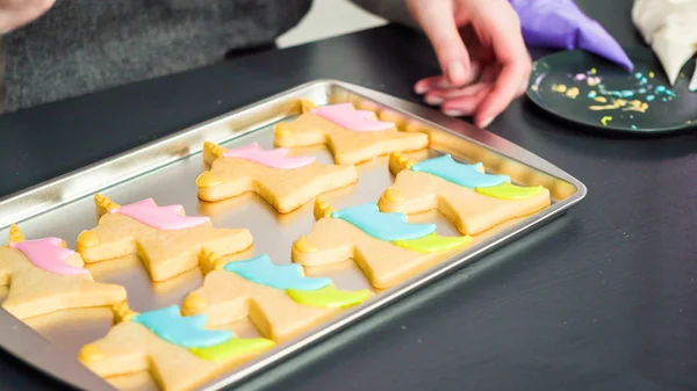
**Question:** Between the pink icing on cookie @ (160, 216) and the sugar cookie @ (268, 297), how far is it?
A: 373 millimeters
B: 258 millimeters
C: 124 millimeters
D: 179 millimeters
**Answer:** C

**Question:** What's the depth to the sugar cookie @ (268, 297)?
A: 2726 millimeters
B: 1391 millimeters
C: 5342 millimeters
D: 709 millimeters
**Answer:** D

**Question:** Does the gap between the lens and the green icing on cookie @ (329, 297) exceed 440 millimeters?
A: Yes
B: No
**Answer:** A

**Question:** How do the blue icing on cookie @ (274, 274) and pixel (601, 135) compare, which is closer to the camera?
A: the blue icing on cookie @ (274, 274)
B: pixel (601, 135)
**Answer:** A

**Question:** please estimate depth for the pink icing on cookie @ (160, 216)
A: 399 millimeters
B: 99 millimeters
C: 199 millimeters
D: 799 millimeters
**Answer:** D

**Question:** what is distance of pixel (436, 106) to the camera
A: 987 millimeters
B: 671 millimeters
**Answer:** A

